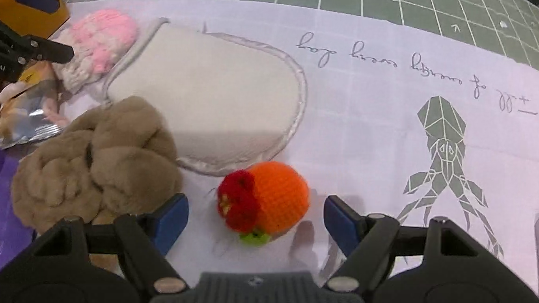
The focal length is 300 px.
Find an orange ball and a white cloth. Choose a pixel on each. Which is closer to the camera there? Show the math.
Orange ball: at (270, 199), depth ≈ 15.2 cm
White cloth: at (380, 84), depth ≈ 23.5 cm
Compare the depths: 15.2 < 23.5
Answer: orange ball
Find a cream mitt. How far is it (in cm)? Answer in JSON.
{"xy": [206, 97], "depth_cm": 23.6}
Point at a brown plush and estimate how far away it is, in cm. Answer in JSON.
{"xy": [100, 163], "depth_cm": 15.5}
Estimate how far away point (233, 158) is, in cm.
20.7
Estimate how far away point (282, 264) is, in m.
0.169
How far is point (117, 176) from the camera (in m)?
0.151
